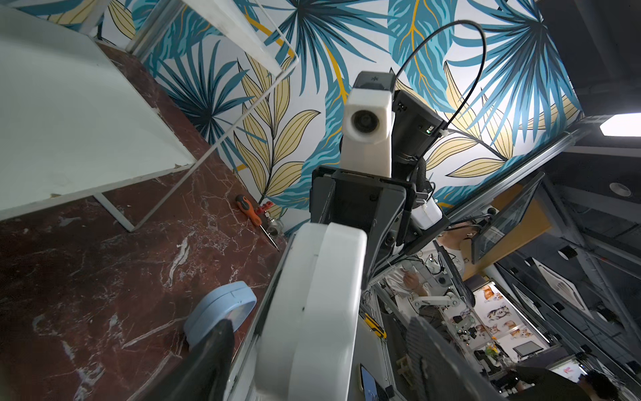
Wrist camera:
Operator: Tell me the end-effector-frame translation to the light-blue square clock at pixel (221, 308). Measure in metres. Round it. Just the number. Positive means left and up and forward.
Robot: [0.14, -0.18, 0.15]
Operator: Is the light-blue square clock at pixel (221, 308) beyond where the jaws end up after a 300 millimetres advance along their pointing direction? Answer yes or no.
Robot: No.
